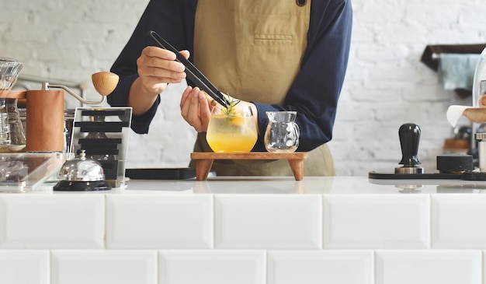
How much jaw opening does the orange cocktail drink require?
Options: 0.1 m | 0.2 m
0.1 m

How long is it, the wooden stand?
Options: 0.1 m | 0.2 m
0.2 m

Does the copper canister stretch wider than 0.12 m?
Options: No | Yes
No

